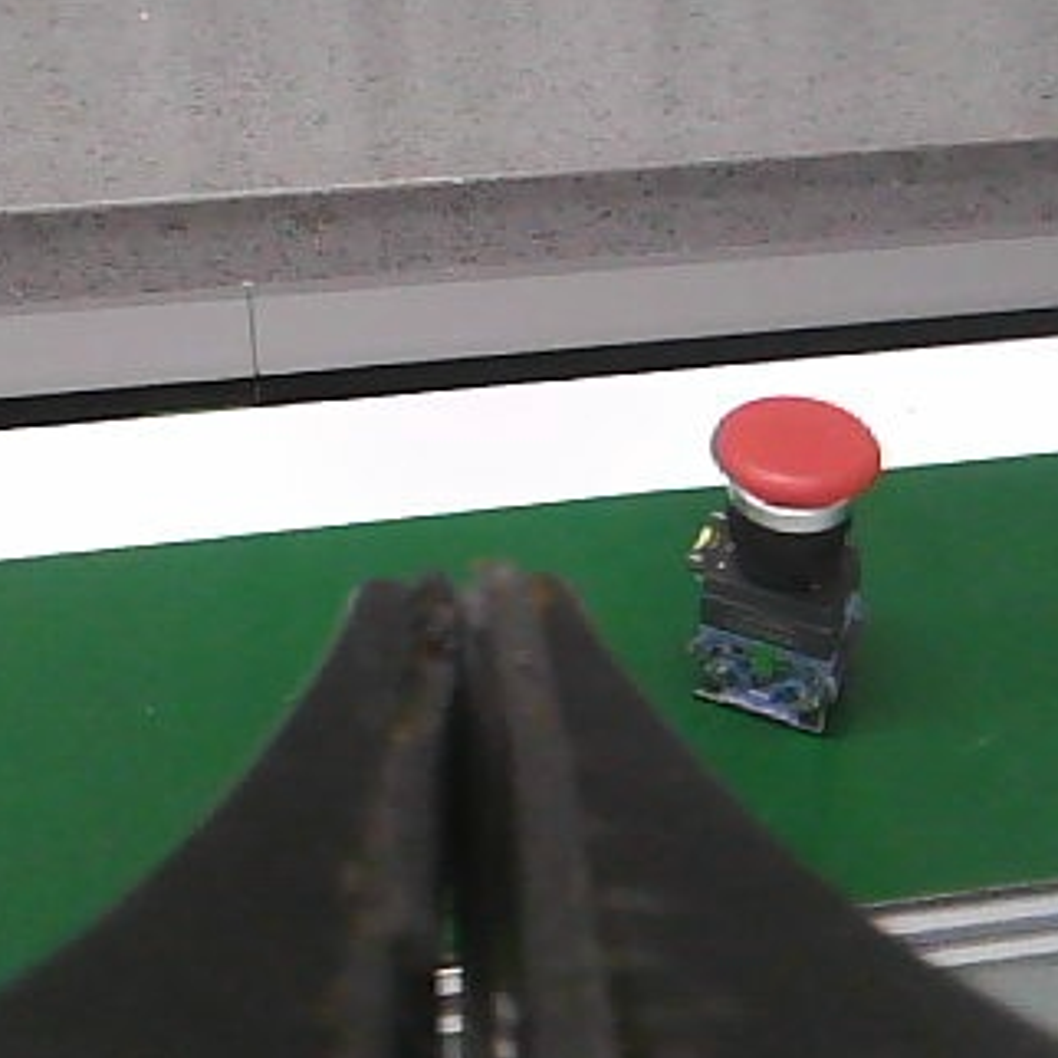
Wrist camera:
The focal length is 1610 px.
> Is the width of the red button above 2 inches?
[A] No
[B] Yes
A
> What's the distance from my viewpoint to the red button?
[A] 5.4 inches
[B] 14.3 inches
[C] 8.8 inches
[D] 23.4 inches
B
